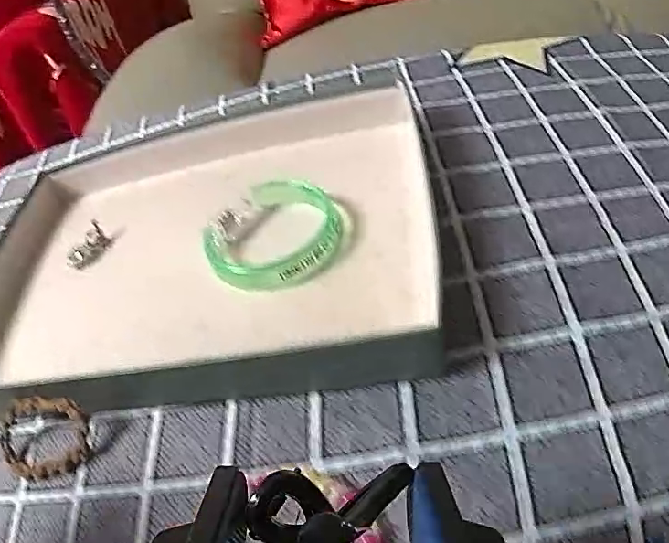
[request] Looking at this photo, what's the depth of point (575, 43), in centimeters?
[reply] 42.3
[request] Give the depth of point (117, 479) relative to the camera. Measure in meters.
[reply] 0.233
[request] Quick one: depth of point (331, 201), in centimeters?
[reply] 31.4
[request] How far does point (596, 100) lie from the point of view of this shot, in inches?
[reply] 14.0
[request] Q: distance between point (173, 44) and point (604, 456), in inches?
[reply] 33.4
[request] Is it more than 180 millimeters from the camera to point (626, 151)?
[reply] yes
